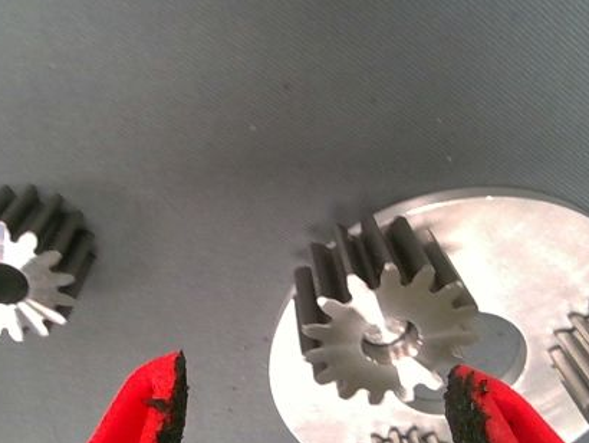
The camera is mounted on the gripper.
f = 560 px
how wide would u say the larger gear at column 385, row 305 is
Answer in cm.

About 4.8 centimeters, judging by the image.

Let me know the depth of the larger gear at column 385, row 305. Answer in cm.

Close to 15.4 centimeters.

